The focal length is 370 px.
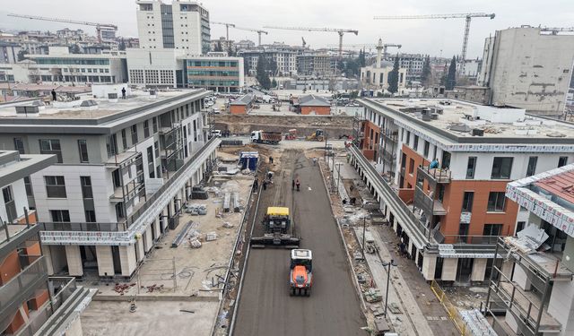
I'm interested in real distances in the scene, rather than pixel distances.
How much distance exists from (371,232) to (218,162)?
3340cm

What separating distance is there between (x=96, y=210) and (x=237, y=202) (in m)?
18.2

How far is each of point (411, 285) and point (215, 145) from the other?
3844 centimetres

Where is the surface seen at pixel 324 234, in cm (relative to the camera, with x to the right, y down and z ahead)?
(384, 684, 3859)

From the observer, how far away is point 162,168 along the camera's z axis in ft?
131

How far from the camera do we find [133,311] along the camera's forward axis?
994 inches

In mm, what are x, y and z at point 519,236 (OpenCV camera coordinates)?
(9786, 2866, 15742)

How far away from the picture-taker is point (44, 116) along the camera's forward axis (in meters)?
30.0

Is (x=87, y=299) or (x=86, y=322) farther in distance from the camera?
(x=86, y=322)

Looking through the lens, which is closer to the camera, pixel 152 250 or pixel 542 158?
pixel 542 158

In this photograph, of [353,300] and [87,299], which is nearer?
[87,299]

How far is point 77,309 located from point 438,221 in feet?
85.7

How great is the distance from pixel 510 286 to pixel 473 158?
1364 centimetres

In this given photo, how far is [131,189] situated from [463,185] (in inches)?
1019

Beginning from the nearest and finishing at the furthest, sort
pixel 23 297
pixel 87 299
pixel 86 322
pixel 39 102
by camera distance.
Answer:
pixel 23 297, pixel 87 299, pixel 86 322, pixel 39 102

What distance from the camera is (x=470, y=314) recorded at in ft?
58.9

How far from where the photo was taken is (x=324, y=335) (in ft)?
78.0

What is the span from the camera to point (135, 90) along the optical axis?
57.1 meters

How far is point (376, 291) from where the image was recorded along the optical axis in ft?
91.1

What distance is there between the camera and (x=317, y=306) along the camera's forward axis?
26.6m

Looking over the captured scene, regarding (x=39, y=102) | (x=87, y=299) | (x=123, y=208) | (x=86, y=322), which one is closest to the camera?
(x=87, y=299)

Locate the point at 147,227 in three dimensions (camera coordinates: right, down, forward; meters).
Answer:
(-11.52, 4.89, 30.92)

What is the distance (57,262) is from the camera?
29125 mm
